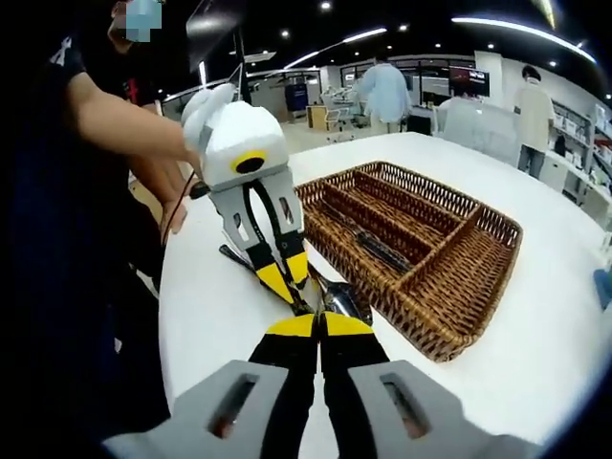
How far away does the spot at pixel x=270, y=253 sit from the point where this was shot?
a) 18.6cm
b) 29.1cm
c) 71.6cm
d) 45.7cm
a) 18.6cm
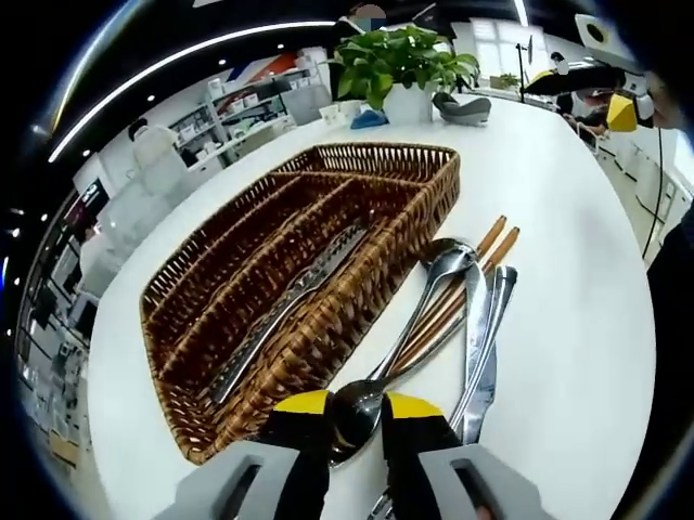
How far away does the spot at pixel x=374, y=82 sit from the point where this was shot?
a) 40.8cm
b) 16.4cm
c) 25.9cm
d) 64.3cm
a) 40.8cm
